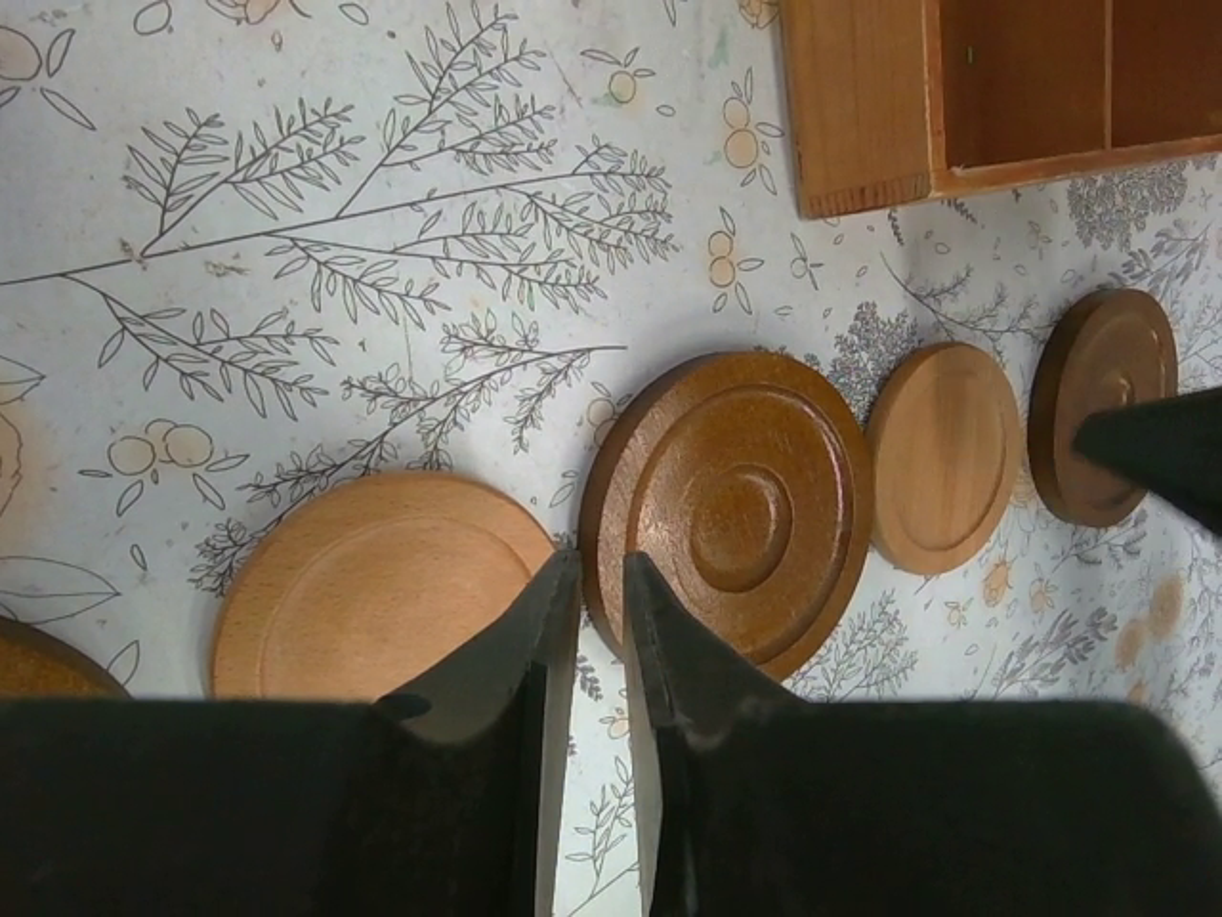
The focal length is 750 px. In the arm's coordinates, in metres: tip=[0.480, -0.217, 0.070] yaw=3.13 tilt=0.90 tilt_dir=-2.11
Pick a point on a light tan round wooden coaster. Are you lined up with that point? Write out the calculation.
Light tan round wooden coaster: pixel (944, 430)
Going straight down, the gripper lands at: (499, 520)
Gap right in the image ≈ 0.179 m
Gap up in the image ≈ 0.016 m
Image right, in the arm's axes = (cos(yaw), sin(yaw)) = (cos(3.13), sin(3.13)) = (-1.000, 0.012)
Image up, in the arm's axes = (-sin(yaw), cos(yaw)) = (-0.012, -1.000)
Move = gap right × image right + gap up × image up = 0.179 × (-1.000, 0.012) + 0.016 × (-0.012, -1.000) = (-0.179, -0.014) m
New position = tip + move = (0.480, -0.217) + (-0.179, -0.014) = (0.301, -0.231) m
Distance to move = √((-0.179)² + (-0.014)²) = 0.180 m
Lined up (within 0.02 m)? 0.180 ≥ 0.02, so no
